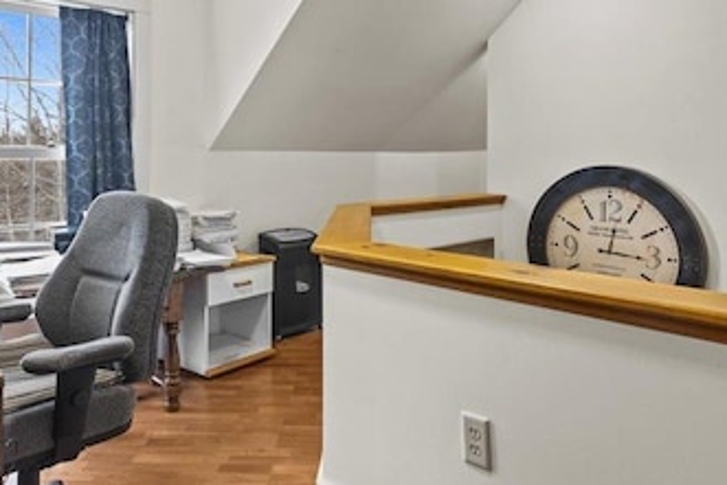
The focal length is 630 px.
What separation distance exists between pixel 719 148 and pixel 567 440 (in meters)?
1.98

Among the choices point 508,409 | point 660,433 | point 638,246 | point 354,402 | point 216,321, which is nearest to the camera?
point 660,433

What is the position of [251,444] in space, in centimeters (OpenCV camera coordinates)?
(-47, 81, 265)

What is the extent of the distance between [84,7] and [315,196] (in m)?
1.93

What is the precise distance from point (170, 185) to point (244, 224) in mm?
596

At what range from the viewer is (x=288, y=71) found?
3238 millimetres

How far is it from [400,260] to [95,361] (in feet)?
2.73

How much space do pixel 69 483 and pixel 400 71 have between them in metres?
2.66

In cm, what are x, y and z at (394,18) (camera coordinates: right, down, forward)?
(16, -118, 317)

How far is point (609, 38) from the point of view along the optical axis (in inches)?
123

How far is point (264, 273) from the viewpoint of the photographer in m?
3.52

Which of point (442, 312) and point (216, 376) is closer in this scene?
point (442, 312)

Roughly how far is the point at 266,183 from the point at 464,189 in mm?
1692

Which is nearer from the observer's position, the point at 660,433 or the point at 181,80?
the point at 660,433

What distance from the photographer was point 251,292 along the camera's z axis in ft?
11.3

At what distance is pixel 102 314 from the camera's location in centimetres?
194

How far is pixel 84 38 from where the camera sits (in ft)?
10.0

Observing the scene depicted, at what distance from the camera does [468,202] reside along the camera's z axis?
11.2 feet

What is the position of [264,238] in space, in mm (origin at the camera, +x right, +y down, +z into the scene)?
(-629, -42, 3922)

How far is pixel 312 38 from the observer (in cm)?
306

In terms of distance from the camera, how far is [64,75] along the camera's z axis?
10.0 feet

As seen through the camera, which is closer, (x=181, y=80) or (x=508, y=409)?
(x=508, y=409)

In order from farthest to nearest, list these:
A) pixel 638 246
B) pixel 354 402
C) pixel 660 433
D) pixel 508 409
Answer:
pixel 638 246 → pixel 354 402 → pixel 508 409 → pixel 660 433
